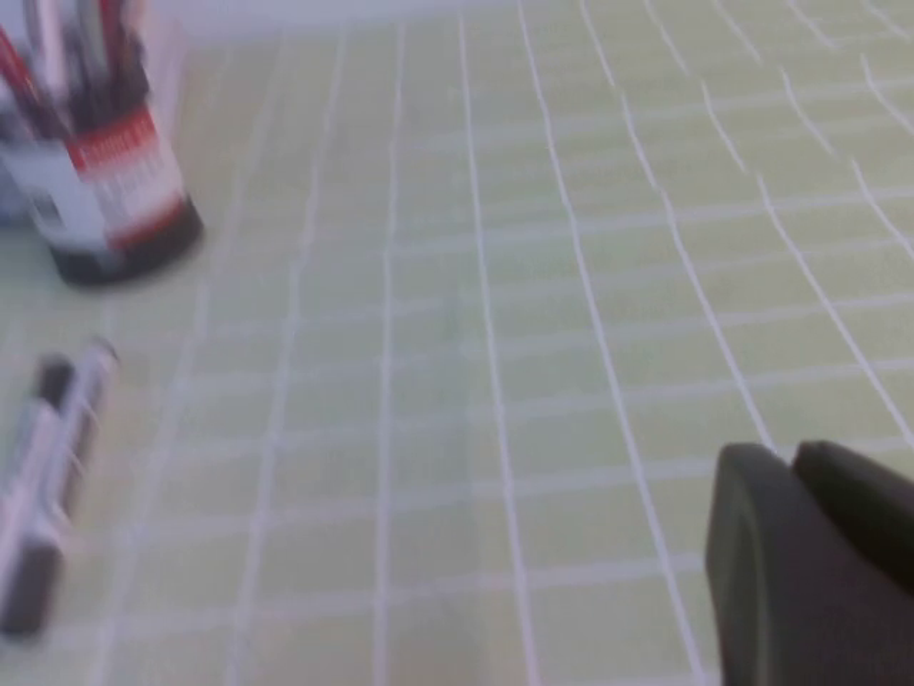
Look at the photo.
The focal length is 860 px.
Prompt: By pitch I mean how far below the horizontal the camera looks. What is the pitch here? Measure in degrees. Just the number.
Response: 39

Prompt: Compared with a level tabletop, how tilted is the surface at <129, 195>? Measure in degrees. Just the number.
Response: 86

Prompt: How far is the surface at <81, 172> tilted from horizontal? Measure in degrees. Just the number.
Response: 88

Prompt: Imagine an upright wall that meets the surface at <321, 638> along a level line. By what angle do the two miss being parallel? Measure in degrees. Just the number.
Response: 90

